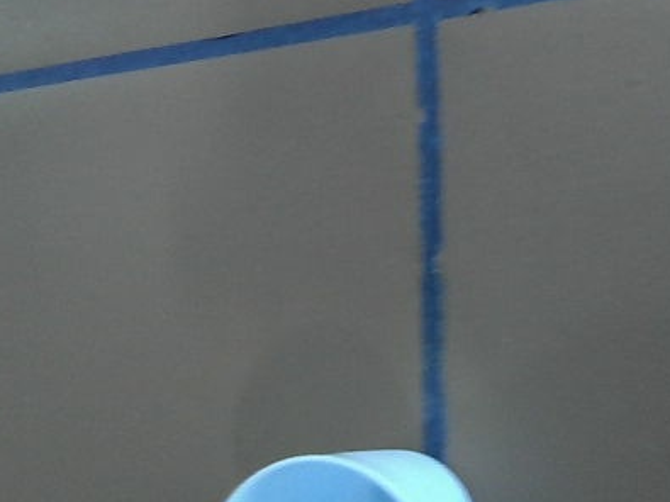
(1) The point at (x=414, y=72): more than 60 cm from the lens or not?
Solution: no
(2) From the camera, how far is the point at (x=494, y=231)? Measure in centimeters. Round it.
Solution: approx. 31 cm
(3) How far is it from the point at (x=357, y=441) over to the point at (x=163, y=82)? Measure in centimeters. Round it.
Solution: approx. 19 cm
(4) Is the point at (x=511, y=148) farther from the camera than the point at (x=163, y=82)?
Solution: no
